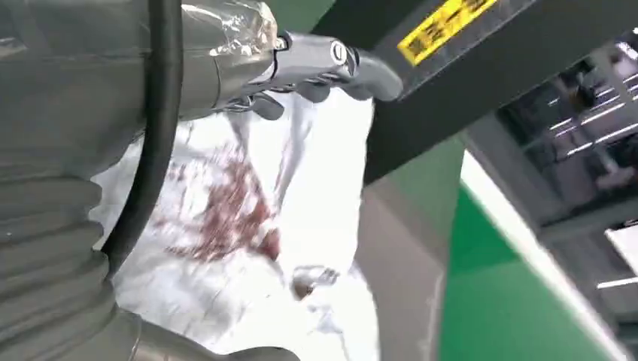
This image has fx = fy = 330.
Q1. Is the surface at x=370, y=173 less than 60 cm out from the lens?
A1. Yes

